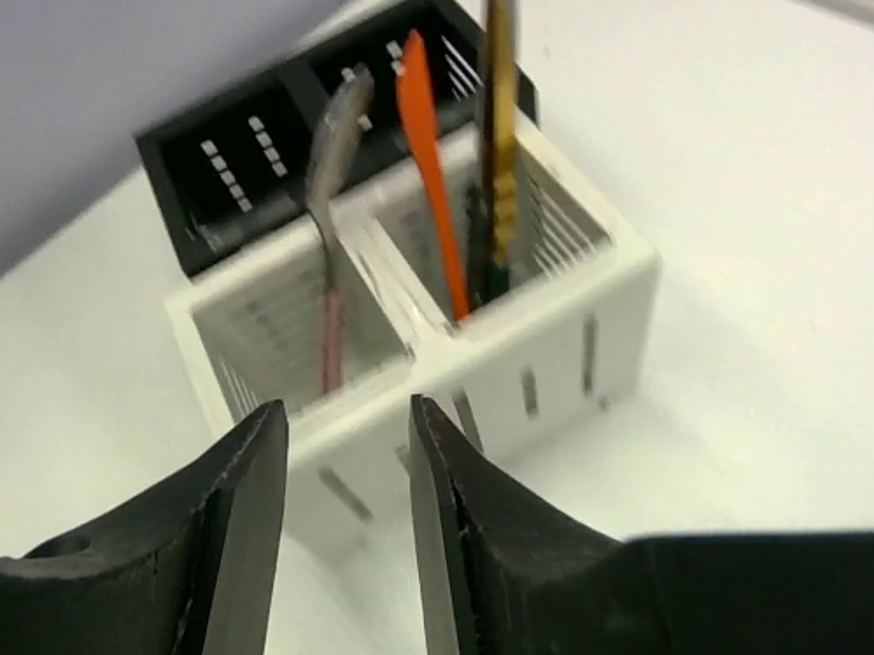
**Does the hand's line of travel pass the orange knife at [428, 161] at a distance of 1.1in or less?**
no

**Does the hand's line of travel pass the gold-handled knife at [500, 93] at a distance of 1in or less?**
no

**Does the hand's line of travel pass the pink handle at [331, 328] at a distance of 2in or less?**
no

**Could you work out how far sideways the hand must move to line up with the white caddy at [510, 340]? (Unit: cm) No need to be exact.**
Something like 6cm right.

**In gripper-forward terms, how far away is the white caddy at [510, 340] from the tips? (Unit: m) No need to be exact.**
The white caddy at [510, 340]: 0.08m.

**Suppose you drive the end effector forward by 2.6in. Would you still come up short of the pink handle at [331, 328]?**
yes

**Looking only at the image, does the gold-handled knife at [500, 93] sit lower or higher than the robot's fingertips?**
The gold-handled knife at [500, 93] is higher in the image.

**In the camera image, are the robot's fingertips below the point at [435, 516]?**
No.

